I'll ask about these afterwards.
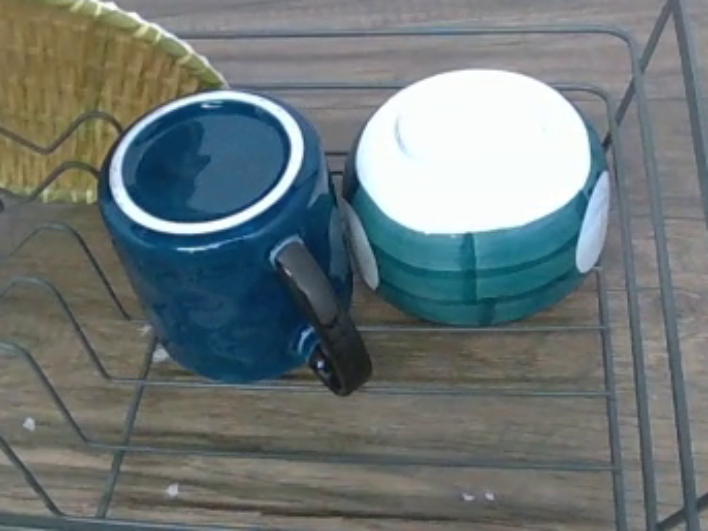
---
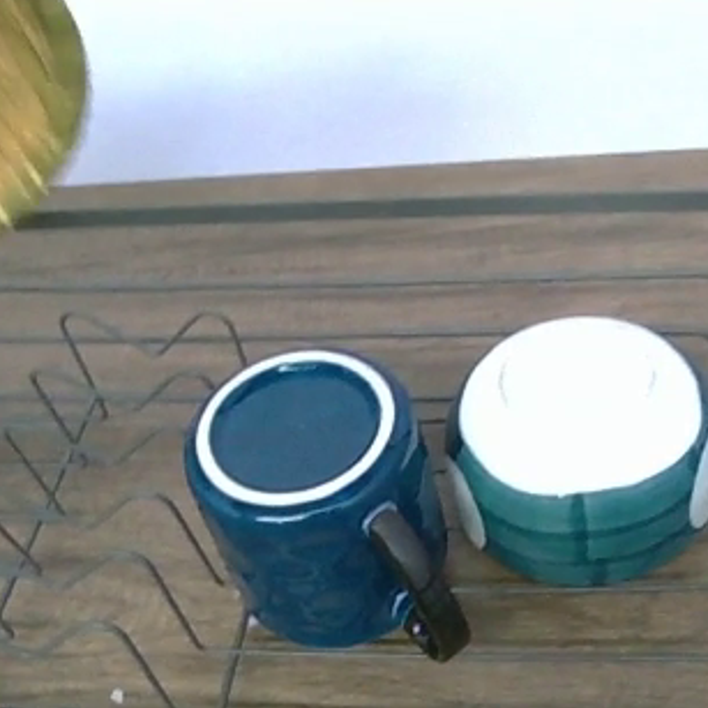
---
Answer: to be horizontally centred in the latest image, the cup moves left.
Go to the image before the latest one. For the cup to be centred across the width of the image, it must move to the left.
